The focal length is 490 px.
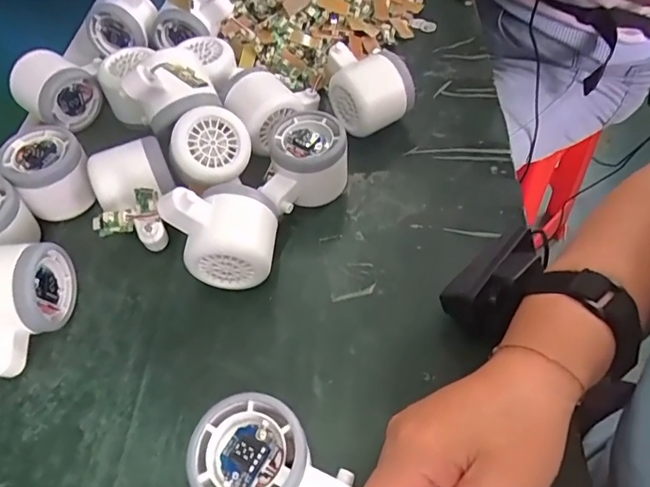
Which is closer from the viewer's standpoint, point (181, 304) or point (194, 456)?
point (194, 456)

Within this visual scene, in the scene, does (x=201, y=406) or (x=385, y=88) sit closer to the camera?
(x=201, y=406)

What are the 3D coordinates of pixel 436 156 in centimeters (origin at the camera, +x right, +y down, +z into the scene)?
(9.6, -7.5, 42.0)

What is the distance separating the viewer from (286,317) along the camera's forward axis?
338 mm

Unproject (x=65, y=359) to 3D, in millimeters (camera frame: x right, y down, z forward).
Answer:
(-175, 78, 324)

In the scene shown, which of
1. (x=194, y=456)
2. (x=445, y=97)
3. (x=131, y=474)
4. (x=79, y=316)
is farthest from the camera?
(x=445, y=97)

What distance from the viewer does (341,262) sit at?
362 millimetres

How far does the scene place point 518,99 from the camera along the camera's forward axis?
699 mm

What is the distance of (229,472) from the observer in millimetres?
238

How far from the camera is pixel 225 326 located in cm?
33.5

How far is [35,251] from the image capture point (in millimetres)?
315

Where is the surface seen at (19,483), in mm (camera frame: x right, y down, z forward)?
(-178, 140, 280)

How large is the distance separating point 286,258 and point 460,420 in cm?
17.7

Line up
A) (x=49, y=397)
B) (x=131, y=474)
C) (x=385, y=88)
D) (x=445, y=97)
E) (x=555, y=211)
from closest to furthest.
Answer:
(x=131, y=474)
(x=49, y=397)
(x=385, y=88)
(x=445, y=97)
(x=555, y=211)

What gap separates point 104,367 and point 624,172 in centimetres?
103.3

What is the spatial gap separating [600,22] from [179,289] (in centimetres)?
67.3

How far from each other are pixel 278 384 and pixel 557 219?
3.352 feet

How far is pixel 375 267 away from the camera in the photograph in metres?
0.357

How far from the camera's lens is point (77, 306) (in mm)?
349

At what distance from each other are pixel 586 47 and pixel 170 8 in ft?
1.838

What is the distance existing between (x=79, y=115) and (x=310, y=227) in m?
0.248

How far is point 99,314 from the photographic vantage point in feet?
1.126

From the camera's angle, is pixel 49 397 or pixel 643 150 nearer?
pixel 49 397
